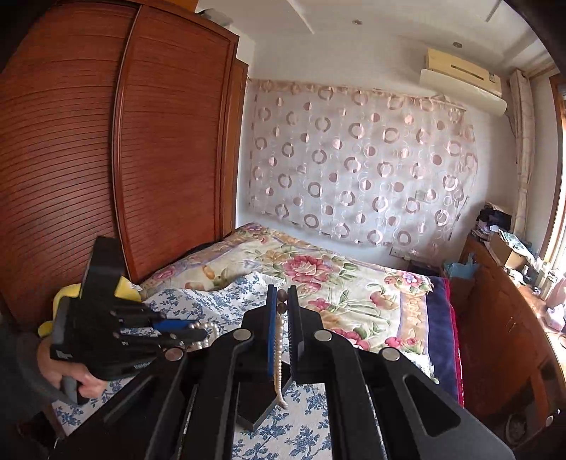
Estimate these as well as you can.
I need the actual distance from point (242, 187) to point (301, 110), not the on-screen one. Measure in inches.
That's roughly 42.2 in.
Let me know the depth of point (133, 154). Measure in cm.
74.3 cm or so.
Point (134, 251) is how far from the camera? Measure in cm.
Close to 88.5 cm.
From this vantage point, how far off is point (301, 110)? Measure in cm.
Point (301, 110) sits about 184.3 cm away.
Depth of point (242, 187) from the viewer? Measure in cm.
Close to 240.6 cm.
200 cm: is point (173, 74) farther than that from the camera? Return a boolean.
False
